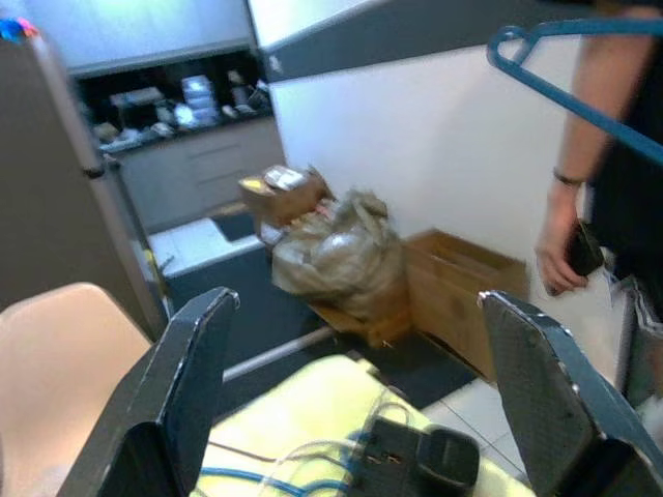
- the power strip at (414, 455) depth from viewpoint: 13.1 inches
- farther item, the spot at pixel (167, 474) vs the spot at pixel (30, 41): The spot at pixel (30, 41)
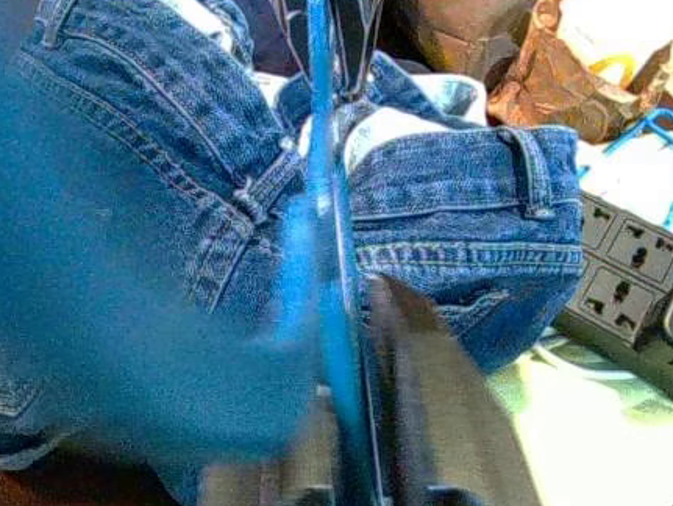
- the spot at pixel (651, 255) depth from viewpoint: 14.5 inches
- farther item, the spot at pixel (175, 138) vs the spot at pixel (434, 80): The spot at pixel (434, 80)
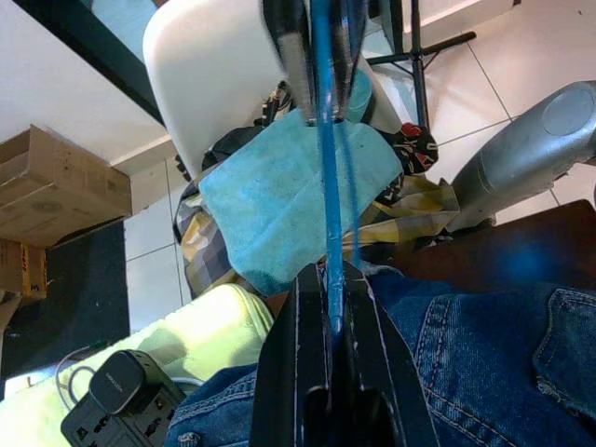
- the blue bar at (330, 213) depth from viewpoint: 3.6 inches
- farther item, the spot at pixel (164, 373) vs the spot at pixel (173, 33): The spot at pixel (173, 33)
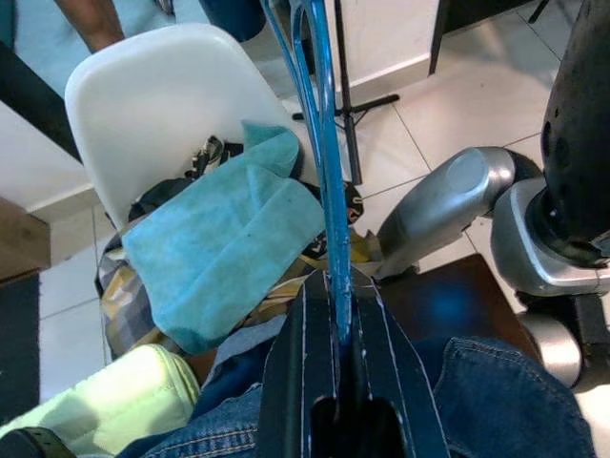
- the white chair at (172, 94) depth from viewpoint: 21.3 inches
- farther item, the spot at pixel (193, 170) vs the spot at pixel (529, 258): The spot at pixel (193, 170)
